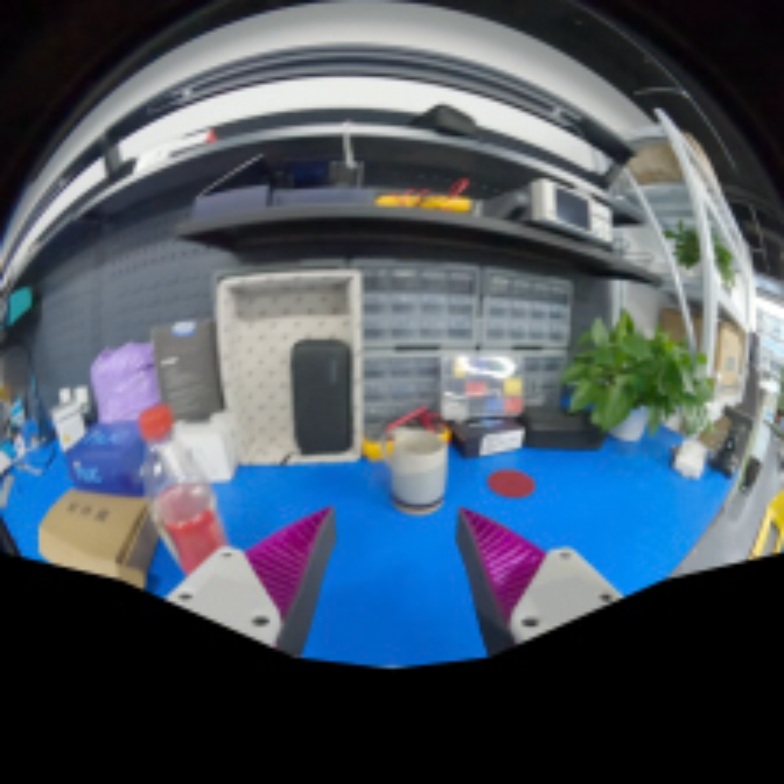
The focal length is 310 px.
<question>How is the small red disc positioned relative to the camera? Give its x, y, z in centimetres, where the axes are x forward, y left, z up.</question>
<answer>(50.1, -21.2, -16.2)</answer>
<question>camera frame is x forward, y left, z up. where is the white cup, in centimetres?</question>
<answer>(40.4, -3.8, -10.9)</answer>
<question>Along the camera axes (x forward, y left, z up), how far is the potted plant from the camera in each direction? Give signed values in centimetres.</question>
<answer>(50.3, -54.6, 3.1)</answer>
